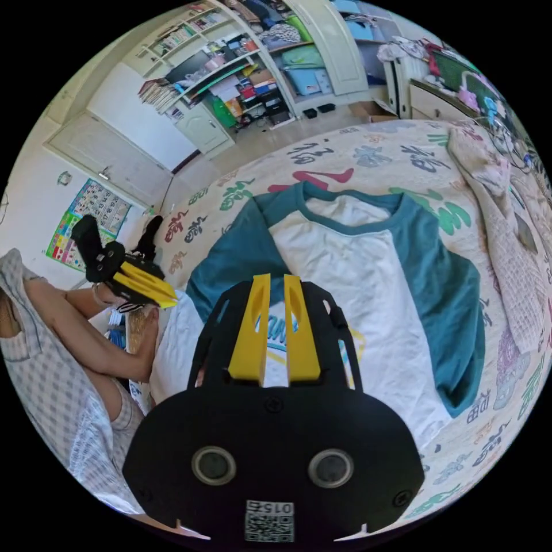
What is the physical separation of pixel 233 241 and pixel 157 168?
3007 millimetres

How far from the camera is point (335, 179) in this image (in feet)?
0.927

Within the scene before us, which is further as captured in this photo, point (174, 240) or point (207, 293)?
point (174, 240)

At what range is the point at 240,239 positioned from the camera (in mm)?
304

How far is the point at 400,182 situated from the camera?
0.222 metres

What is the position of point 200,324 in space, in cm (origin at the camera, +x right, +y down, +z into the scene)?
(-15.4, 9.3, 30.7)

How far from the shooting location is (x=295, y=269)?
0.257 meters

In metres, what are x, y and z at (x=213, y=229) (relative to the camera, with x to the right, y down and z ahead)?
(-0.156, -0.127, 0.381)

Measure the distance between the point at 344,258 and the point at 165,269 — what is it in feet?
1.577

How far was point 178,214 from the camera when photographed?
1.637 feet

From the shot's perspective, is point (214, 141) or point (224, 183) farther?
point (214, 141)

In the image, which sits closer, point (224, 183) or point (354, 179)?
point (354, 179)

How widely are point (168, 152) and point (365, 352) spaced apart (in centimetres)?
319.1

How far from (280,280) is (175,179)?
2.945m

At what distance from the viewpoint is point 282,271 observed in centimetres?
25.6

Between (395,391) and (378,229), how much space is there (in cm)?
23.3

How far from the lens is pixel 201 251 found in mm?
372

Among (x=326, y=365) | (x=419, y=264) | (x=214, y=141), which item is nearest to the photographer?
(x=326, y=365)

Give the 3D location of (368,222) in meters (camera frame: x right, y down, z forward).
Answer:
(0.146, -0.089, 0.218)

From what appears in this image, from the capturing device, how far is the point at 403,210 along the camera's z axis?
19.4cm

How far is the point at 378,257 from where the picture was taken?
0.205m

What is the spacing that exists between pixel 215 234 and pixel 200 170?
2.057 metres

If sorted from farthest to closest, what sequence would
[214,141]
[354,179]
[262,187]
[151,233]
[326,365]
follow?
[214,141], [151,233], [262,187], [354,179], [326,365]
